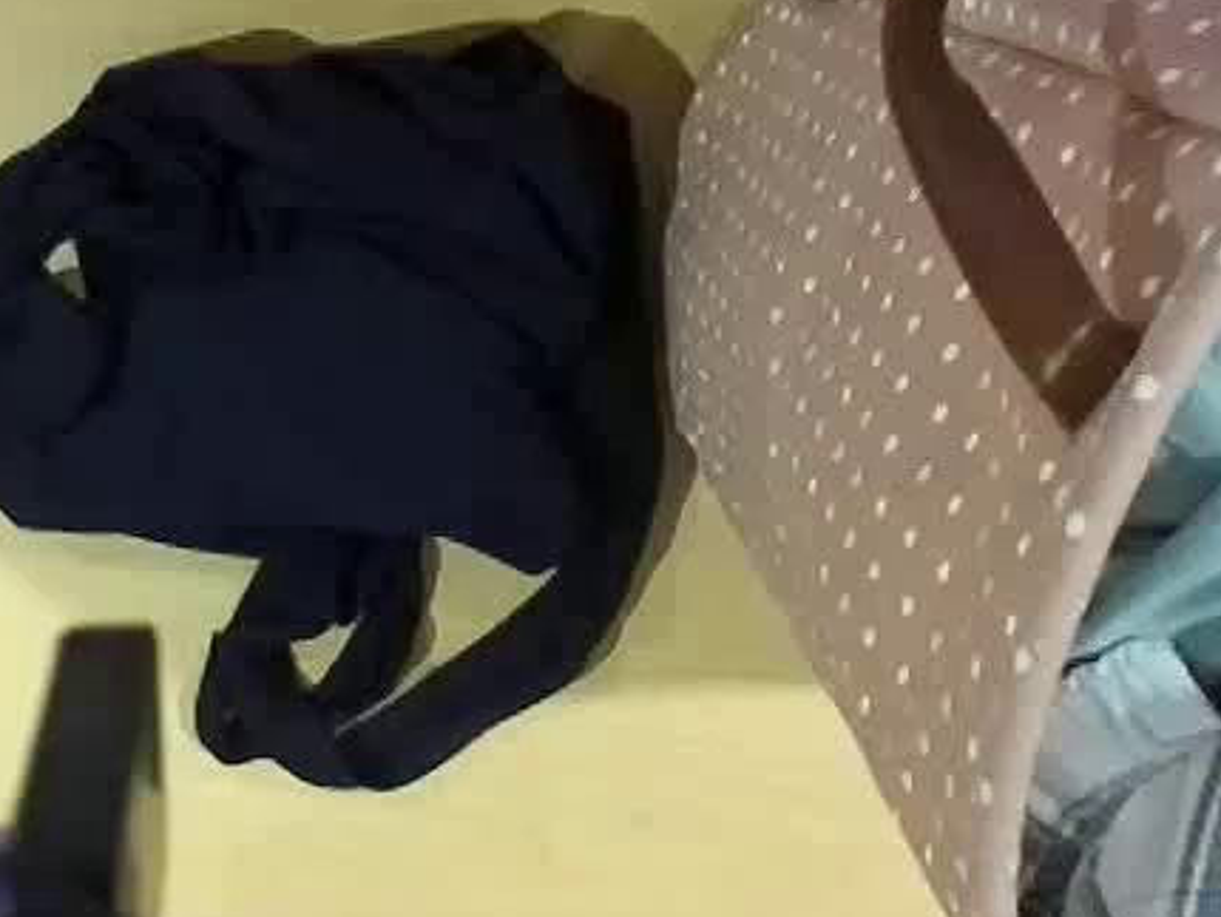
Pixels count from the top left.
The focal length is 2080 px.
Width of the navy fabric at (327, 379) please. (in centimeters) Tell me briefly.

About 29.6 cm, judging by the image.

